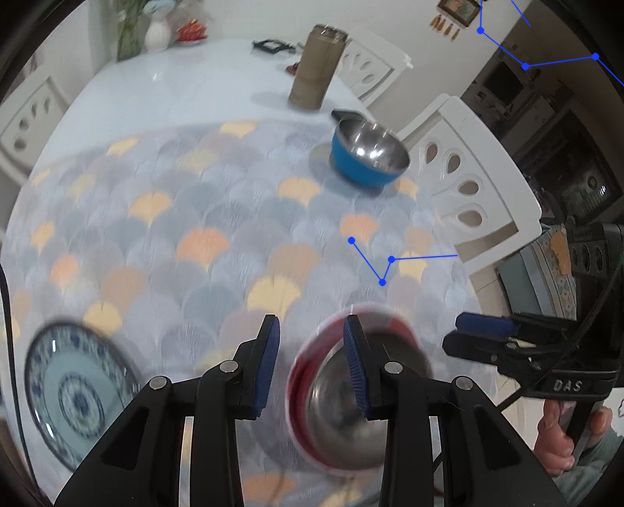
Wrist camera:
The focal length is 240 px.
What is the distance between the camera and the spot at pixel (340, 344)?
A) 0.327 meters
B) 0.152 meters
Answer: B
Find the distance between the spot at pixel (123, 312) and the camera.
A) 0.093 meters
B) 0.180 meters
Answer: B
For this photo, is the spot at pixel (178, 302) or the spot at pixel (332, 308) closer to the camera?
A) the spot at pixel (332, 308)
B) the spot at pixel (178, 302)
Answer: B
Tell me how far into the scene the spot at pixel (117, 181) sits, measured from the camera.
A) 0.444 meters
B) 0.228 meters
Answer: B
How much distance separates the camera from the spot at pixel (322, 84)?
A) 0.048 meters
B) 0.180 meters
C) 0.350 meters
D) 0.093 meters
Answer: C
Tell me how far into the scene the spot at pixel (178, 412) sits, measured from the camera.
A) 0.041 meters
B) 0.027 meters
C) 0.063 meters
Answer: C
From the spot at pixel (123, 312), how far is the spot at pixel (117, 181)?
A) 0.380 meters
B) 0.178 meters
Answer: B
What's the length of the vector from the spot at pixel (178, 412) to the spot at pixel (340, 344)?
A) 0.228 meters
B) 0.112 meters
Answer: B
